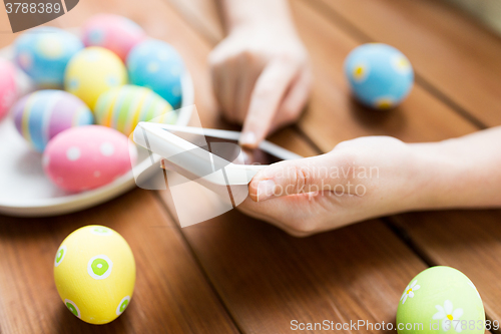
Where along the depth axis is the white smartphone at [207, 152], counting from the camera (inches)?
Roughly 11.0 in
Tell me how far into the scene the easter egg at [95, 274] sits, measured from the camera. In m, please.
Roughly 0.300 m
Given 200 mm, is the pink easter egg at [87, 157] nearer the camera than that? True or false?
False
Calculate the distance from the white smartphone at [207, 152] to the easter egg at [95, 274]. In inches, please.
Roughly 3.8 in
